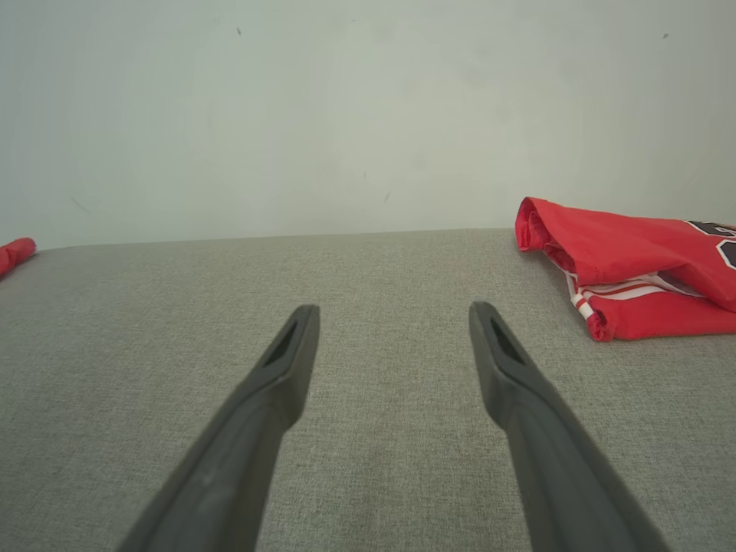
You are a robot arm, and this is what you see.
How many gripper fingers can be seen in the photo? There are two gripper fingers.
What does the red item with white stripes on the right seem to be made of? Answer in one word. Fabric
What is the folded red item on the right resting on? It is resting on a flat grey surface.
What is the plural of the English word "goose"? The plural of "goose" is "geese".
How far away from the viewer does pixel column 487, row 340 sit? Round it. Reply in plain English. Approximately 9 cm.
